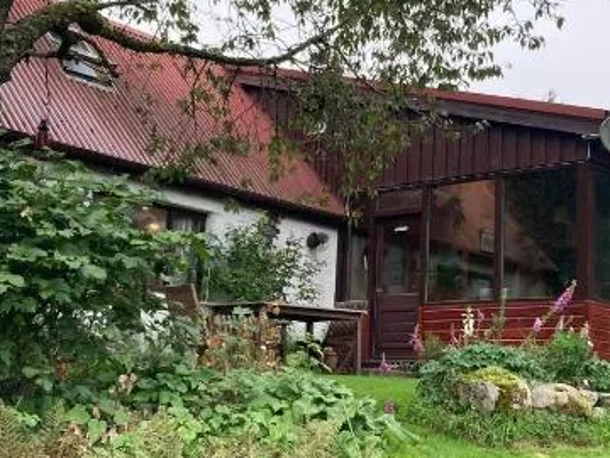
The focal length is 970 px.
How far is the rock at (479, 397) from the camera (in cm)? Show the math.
Edge pixels: (459, 395), (499, 395)
Actual size ≈ 34.1 cm
Size in the image = 499 - 459 = 40 px
Distance from the camera = focal length * actual size / size in the image = 970 * 34.1 / 40 = 826.9 cm
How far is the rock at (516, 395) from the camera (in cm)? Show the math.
Edge pixels: (498, 397), (531, 397)
Actual size ≈ 28.0 cm
Size in the image = 531 - 498 = 33 px
Distance from the camera = focal length * actual size / size in the image = 970 * 28.0 / 33 = 823.0 cm
